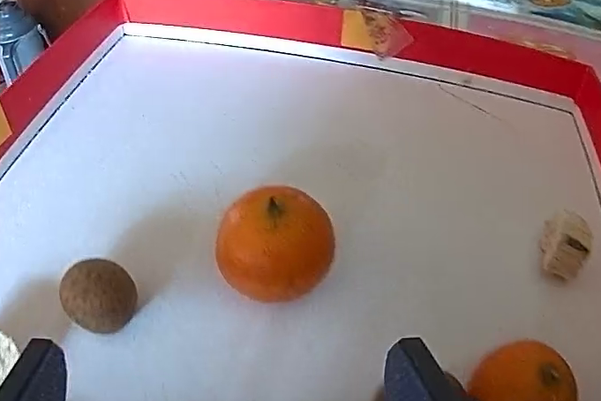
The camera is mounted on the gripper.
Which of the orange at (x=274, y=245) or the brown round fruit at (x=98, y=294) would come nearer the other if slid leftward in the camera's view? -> The orange
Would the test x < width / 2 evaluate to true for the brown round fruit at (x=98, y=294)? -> Yes
